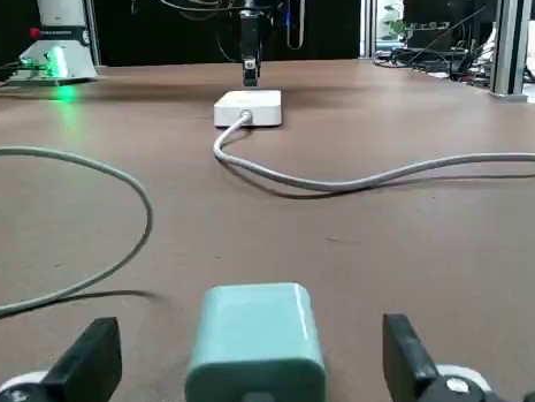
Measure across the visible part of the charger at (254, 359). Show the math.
Actual size ≈ 4.0 cm
Endpoints: (190, 360), (323, 358)
Size in pixels = √((323 − 190)² + (360 − 358)²) = 133 px
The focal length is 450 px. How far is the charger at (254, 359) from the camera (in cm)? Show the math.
Distance = focal length × actual size / size in pixels = 450 × 4.0 / 133 = 13.5 cm
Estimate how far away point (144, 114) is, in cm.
69.5
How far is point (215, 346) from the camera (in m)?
0.137
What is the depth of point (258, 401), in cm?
12.9
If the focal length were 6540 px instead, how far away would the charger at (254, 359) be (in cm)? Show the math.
Distance = focal length × actual size / size in pixels = 6540 × 4.0 / 133 = 196.7 cm
